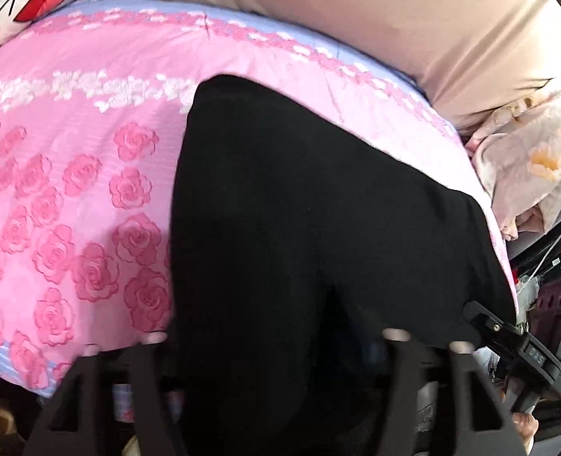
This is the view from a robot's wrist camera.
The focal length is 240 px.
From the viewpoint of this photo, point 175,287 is 0.09 m away.
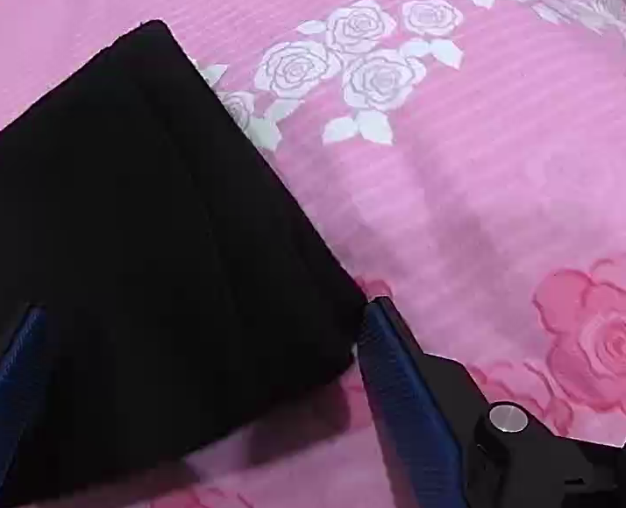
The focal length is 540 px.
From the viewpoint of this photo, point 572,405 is 0.11 m away.
